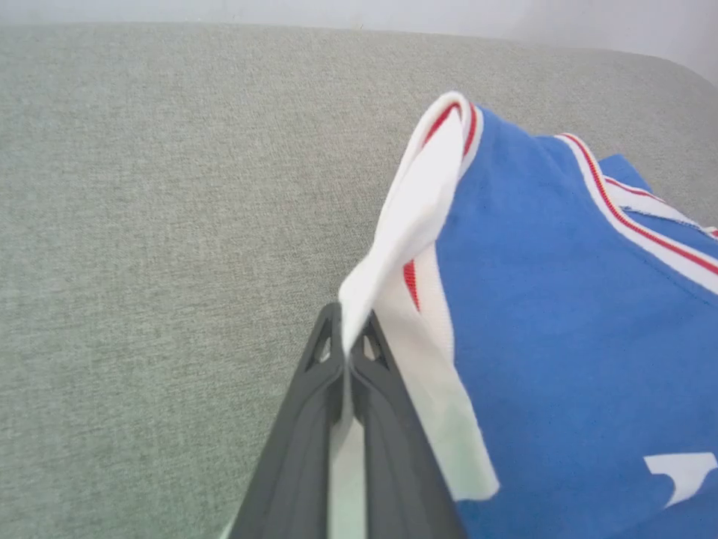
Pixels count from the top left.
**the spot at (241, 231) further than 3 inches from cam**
Yes

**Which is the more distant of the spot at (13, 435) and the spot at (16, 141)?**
The spot at (16, 141)

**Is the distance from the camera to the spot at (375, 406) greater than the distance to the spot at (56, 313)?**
No

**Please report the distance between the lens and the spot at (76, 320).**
5.2 inches

